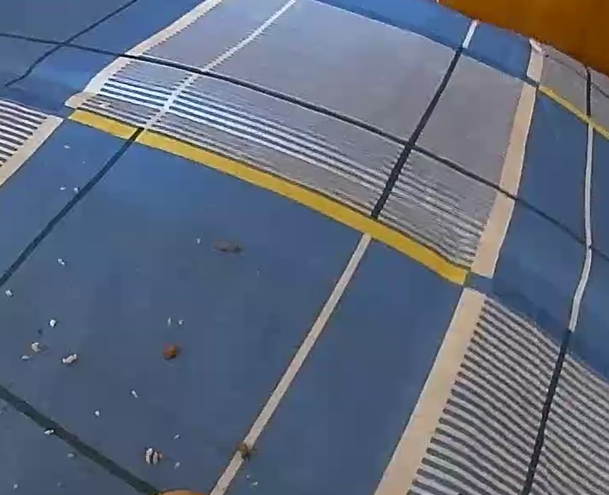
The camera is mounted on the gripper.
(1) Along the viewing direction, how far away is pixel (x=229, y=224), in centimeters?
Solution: Close to 17.4 centimeters.
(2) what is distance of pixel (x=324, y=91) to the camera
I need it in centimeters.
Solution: Maybe 22.8 centimeters.
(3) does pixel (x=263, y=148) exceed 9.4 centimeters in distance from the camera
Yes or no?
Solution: yes
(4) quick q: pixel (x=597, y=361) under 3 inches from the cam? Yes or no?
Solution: no
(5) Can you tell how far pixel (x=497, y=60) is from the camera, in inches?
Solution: Looks like 10.7 inches.
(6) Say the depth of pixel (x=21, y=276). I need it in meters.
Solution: 0.153 meters or so.
